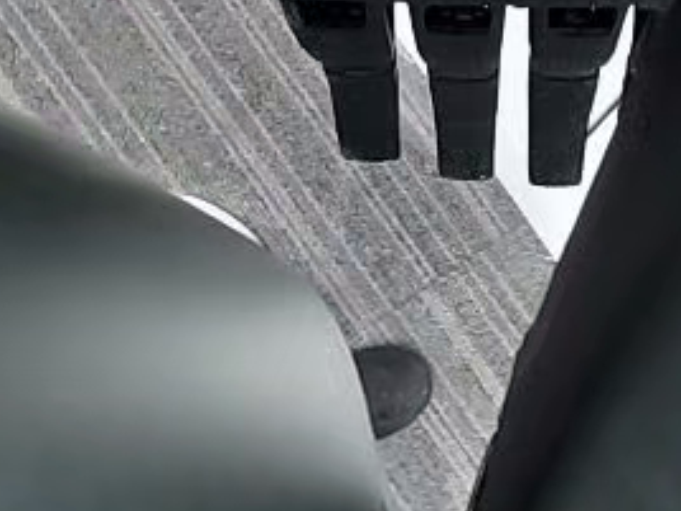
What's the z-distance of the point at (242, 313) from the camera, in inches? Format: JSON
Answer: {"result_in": 4.0}
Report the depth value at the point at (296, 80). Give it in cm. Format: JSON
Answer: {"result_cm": 64.8}
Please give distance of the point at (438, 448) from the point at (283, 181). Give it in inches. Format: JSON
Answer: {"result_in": 9.7}
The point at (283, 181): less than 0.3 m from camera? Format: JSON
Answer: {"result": false}
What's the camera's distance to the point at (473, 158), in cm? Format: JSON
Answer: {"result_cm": 18.0}
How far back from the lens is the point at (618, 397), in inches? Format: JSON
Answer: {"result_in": 1.9}
